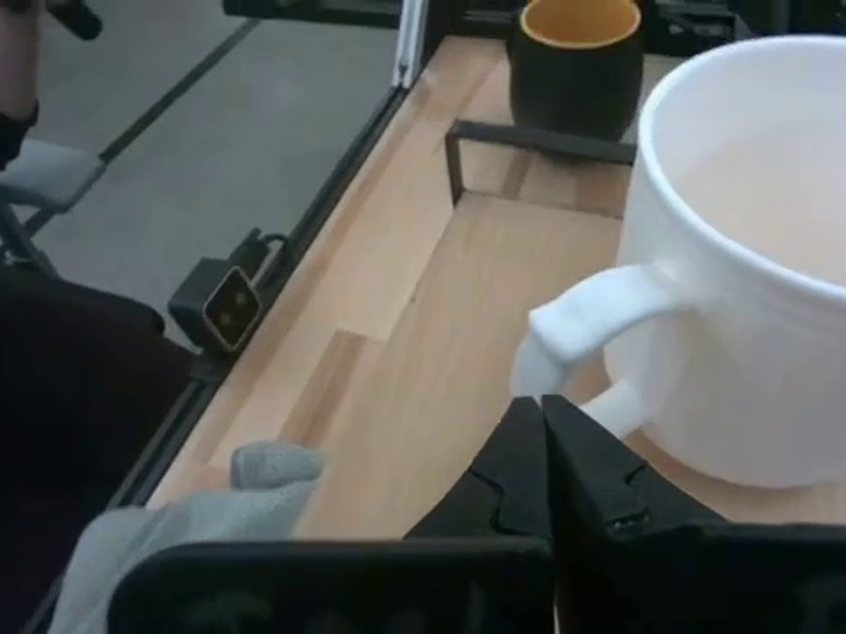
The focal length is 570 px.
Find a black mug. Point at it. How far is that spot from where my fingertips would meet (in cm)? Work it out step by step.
Where the fingertips would meet: pixel (529, 418), depth ≈ 10.9 cm
Black mug: pixel (575, 51), depth ≈ 39.6 cm
Ahead = object depth − fingertip depth = 39.6 − 10.9 = 28.7 cm
Right of the fingertips ≈ 6.0 cm
Down from the fingertips ≈ -20.6 cm
Straight-line distance = √(ahead² + right² + down²) = √(28.7² + 6.0² + (-20.6)²) = 35.8 cm
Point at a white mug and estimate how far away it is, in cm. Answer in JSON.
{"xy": [779, 361], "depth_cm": 11.2}
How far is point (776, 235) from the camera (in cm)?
16.2
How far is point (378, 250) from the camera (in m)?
0.432
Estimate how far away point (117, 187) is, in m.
1.826
